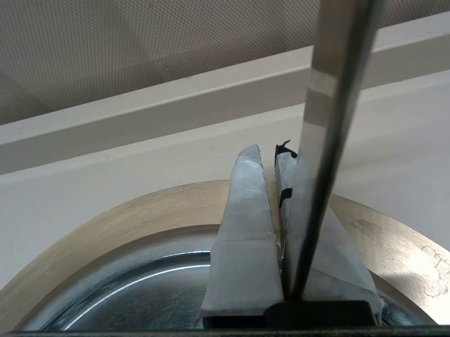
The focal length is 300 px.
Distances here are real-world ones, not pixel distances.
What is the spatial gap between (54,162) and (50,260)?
6.3 centimetres

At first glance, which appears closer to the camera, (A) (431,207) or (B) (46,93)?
(A) (431,207)

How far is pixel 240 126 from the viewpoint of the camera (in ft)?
0.560

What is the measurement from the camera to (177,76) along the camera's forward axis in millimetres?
175

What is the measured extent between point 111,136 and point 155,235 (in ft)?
0.215

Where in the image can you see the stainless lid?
[130,290]

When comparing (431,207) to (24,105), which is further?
(24,105)

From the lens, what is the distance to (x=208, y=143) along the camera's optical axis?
171 millimetres

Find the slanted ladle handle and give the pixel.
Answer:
[337, 94]

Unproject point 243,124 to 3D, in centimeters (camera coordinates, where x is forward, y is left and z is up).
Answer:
(17.1, -1.1, 2.4)

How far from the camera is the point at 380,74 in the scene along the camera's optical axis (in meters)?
0.155

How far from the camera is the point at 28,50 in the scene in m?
0.148

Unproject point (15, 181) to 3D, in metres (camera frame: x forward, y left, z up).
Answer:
(0.186, 0.124, -0.008)

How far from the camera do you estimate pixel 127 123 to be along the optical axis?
6.57 inches

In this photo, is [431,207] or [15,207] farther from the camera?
[15,207]

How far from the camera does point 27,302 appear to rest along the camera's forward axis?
14.4 centimetres

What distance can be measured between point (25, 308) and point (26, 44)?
0.122 m

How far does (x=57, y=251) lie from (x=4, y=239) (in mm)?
43

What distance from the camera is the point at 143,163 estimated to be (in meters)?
0.174
